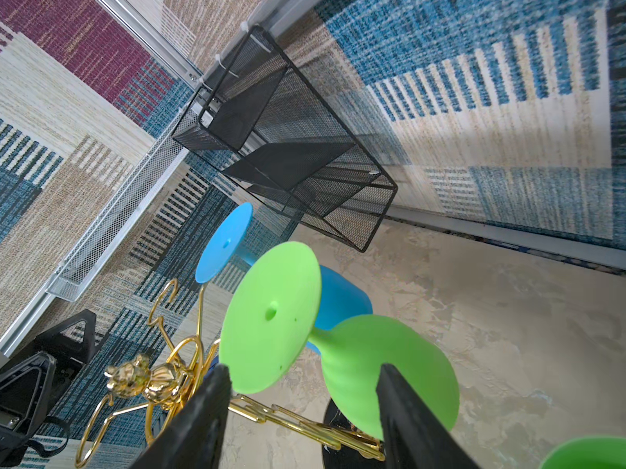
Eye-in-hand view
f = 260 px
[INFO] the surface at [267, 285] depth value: 0.149 m
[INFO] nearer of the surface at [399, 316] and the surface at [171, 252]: the surface at [399, 316]
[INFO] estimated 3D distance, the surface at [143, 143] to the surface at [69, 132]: 0.128 m
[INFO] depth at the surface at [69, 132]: 0.517 m
